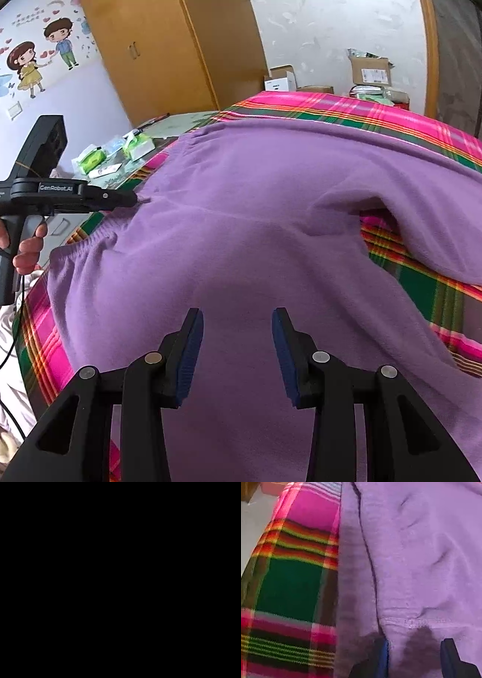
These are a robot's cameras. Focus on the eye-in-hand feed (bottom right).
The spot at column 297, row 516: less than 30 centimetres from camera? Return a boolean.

True

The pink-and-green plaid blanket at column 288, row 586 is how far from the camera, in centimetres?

13 centimetres.

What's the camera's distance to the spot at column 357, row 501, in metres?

0.17 metres.

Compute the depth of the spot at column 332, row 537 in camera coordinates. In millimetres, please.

157 millimetres.

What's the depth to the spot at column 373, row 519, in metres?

0.16 metres.

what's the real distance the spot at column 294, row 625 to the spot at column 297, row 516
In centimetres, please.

8 centimetres.

